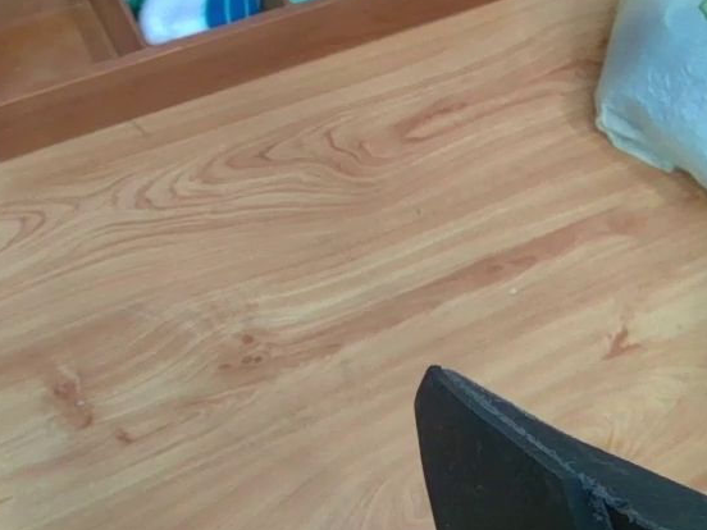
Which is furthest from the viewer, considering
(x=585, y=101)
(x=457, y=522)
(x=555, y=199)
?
(x=585, y=101)

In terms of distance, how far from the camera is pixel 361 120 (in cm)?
48.9

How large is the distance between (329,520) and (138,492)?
89 millimetres

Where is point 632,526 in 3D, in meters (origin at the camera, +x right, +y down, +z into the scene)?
(0.026, 0.025, 0.086)

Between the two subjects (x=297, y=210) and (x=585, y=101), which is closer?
(x=297, y=210)

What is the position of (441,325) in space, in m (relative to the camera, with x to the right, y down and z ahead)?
(0.042, 0.031, 0.443)

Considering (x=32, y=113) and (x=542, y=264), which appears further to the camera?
(x=542, y=264)

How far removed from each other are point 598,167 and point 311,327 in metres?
0.203

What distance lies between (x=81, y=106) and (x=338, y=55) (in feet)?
0.537

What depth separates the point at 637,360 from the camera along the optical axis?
46.3 centimetres

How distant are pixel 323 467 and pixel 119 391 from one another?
0.103m

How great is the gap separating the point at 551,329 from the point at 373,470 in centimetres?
12.6

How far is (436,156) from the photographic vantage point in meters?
0.491

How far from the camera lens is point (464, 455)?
13.1 centimetres

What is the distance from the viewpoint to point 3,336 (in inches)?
14.94

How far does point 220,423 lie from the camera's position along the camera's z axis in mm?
390

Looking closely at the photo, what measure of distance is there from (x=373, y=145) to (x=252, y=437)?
0.606 feet

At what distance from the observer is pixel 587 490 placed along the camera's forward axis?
3.77 inches

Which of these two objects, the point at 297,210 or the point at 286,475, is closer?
the point at 286,475

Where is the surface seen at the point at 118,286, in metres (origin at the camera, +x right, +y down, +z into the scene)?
(-0.119, 0.011, 0.407)

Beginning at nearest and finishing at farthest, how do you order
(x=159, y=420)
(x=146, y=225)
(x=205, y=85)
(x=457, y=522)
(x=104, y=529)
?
(x=457, y=522)
(x=104, y=529)
(x=159, y=420)
(x=146, y=225)
(x=205, y=85)

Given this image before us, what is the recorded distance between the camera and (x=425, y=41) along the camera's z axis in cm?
52.9

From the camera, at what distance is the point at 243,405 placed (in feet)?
1.301
